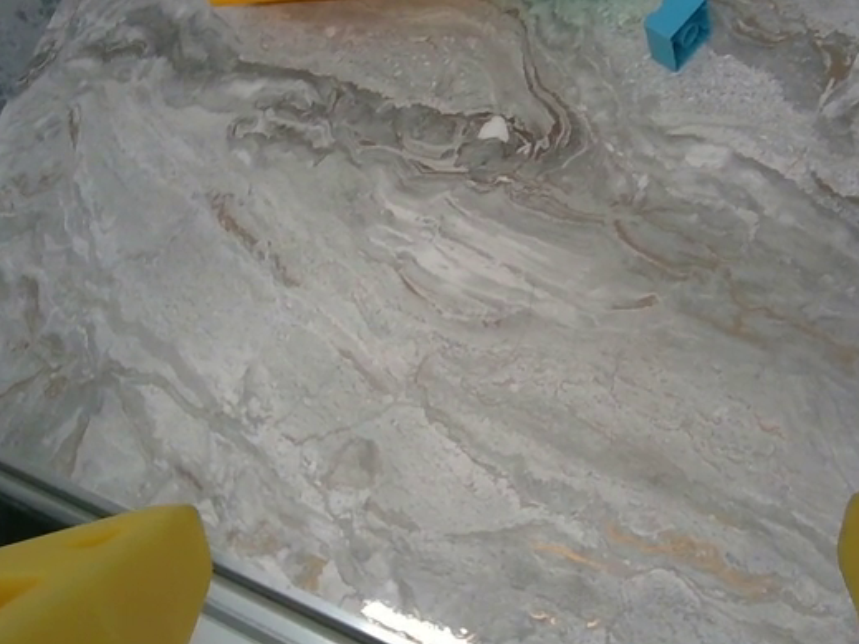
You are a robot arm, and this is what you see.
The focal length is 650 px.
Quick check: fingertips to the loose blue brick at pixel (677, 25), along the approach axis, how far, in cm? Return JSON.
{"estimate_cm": 30.9}
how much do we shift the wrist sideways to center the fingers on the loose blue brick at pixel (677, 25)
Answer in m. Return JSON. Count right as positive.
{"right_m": 0.088}
